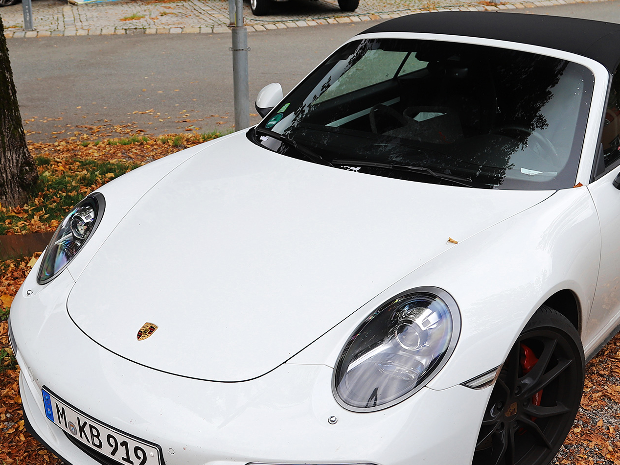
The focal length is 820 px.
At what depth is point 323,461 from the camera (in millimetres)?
2313

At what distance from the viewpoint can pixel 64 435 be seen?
274 cm

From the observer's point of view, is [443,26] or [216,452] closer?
[216,452]

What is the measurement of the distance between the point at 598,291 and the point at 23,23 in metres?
14.6

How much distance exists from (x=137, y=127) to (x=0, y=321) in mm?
4296

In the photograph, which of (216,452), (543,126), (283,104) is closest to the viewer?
(216,452)

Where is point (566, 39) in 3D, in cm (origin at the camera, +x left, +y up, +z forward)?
(-113, 85, 378)

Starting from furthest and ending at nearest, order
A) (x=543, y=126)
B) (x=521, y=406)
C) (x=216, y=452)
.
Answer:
(x=543, y=126), (x=521, y=406), (x=216, y=452)

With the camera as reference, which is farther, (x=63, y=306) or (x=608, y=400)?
(x=608, y=400)

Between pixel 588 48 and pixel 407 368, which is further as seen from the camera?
pixel 588 48

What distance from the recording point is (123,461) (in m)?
2.49

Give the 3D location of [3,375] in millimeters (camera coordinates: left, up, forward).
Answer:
(1470, -683, 3807)

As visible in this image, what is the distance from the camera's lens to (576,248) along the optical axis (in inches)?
121

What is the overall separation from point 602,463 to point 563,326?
0.74 metres

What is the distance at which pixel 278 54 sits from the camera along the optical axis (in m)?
12.2

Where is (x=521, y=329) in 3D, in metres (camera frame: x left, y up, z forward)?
(-0.68, -0.31, 2.70)

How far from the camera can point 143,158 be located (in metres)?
6.73

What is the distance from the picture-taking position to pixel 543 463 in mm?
3037

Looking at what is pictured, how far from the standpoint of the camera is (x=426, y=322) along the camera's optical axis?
8.47 ft

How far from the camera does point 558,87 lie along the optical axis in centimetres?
356

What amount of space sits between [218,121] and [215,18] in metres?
8.35

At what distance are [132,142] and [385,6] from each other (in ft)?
38.3

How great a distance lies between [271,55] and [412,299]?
32.5 ft
